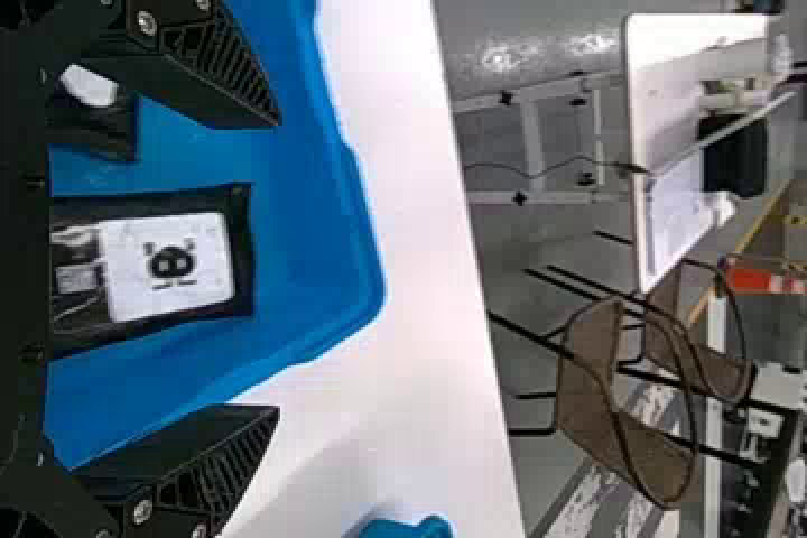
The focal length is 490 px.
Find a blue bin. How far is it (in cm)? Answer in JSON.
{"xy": [126, 386], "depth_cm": 27.9}
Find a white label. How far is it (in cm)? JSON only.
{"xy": [169, 261], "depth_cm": 28.6}
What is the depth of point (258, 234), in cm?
35.1
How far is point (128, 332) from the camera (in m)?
0.27
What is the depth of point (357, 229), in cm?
33.6
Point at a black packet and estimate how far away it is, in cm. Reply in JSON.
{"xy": [86, 330], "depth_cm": 25.9}
